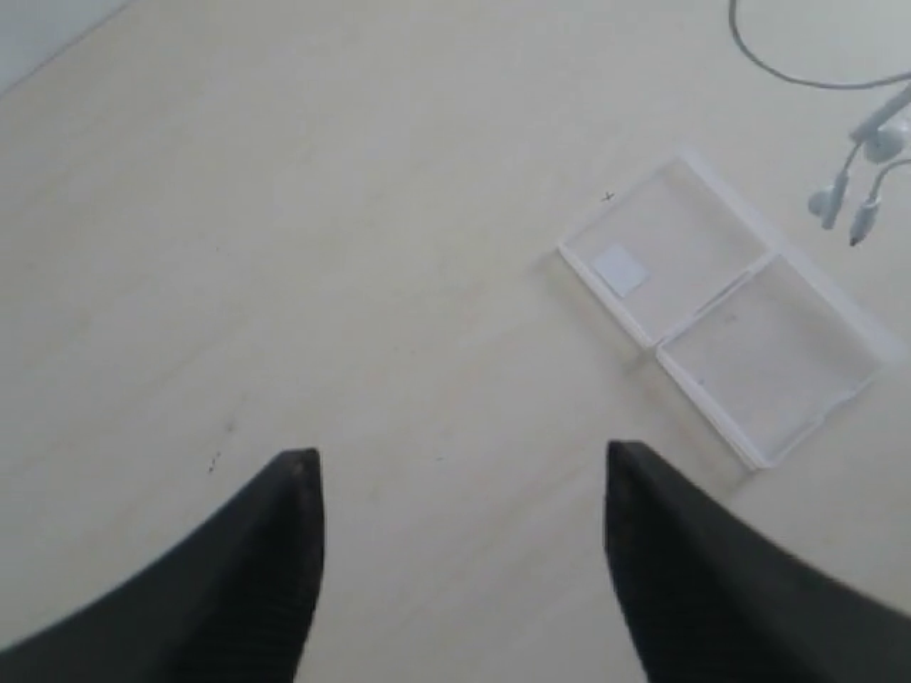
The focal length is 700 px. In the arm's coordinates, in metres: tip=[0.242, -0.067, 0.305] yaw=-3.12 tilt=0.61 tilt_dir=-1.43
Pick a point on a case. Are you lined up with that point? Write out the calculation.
Case: pixel (769, 357)
Spot straight below the gripper: (497, 489)
Offset right in the image ≈ 0.170 m
Offset up in the image ≈ 0.081 m
Image right, in the arm's axes = (cos(yaw), sin(yaw)) = (cos(-3.12), sin(-3.12)) = (-1.000, -0.022)
Image up, in the arm's axes = (-sin(yaw), cos(yaw)) = (0.022, -1.000)
Move = offset right · image right + offset up · image up = 0.170 · (-1.000, -0.022) + 0.081 · (0.022, -1.000) = (-0.168, -0.085) m
Goal = tip + move = (0.242, -0.067) + (-0.168, -0.085) = (0.074, -0.152) m
Distance to move = √((-0.168)² + (-0.085)²) = 0.188 m
Lined up (within 0.02 m)? 0.188 ≥ 0.02, so no
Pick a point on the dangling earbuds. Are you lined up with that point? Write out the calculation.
Dangling earbuds: pixel (834, 202)
Spot straight below the gripper: (497, 489)
Offset right in the image ≈ 0.222 m
Offset up in the image ≈ 0.184 m
Image right, in the arm's axes = (cos(yaw), sin(yaw)) = (cos(-3.12), sin(-3.12)) = (-1.000, -0.022)
Image up, in the arm's axes = (-sin(yaw), cos(yaw)) = (0.022, -1.000)
Move = offset right · image right + offset up · image up = 0.222 · (-1.000, -0.022) + 0.184 · (0.022, -1.000) = (-0.218, -0.189) m
Goal = tip + move = (0.242, -0.067) + (-0.218, -0.189) = (0.024, -0.256) m
Distance to move = √((-0.218)² + (-0.189)²) = 0.289 m
Lined up (within 0.02 m)? 0.289 ≥ 0.02, so no
